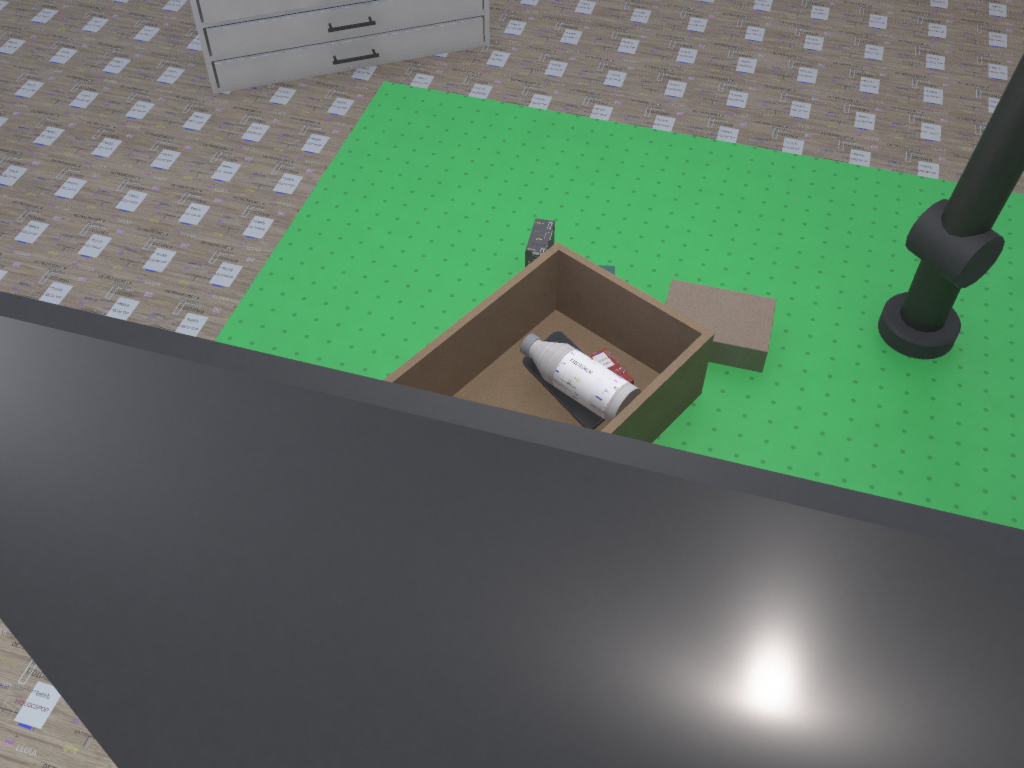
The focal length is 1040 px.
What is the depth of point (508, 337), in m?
1.450
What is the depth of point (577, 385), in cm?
131.4
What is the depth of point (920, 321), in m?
1.435
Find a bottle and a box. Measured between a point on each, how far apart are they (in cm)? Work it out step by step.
Bottle: at (580, 377), depth ≈ 131.3 cm
Box: at (729, 321), depth ≈ 144.7 cm
Gap across the image ≈ 22.9 cm
Depth gap = 144.7 - 131.3 = 13.4 cm
Total distance = √(gap across the image² + depth gap²) = √(22.9² + 13.4²) = 26.5 cm
